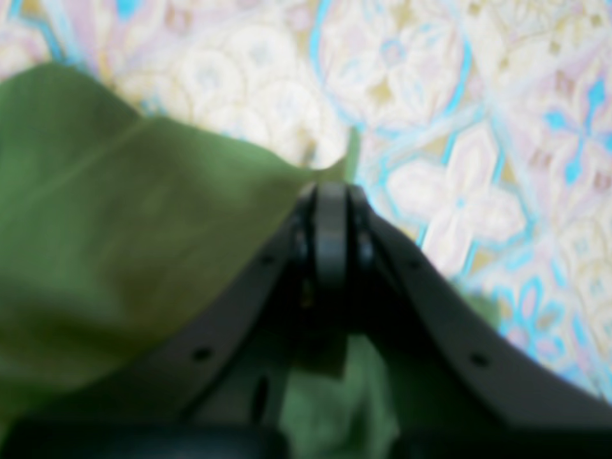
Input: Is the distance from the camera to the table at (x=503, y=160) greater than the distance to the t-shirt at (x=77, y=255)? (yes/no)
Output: Yes
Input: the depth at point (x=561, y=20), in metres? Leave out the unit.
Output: 0.184
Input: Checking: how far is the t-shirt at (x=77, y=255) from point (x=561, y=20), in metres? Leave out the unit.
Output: 0.271
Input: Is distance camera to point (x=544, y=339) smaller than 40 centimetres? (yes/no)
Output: Yes
